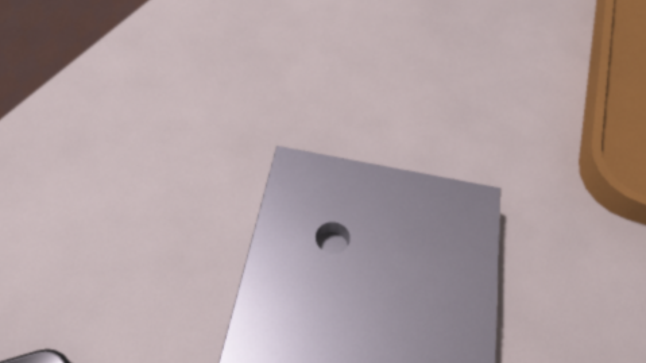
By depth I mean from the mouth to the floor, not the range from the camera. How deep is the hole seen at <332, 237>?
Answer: 0.9 centimetres
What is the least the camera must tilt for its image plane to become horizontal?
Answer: 31°
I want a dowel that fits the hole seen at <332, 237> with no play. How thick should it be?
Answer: 1.4 centimetres
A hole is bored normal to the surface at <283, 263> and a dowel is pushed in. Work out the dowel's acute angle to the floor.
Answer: 90°
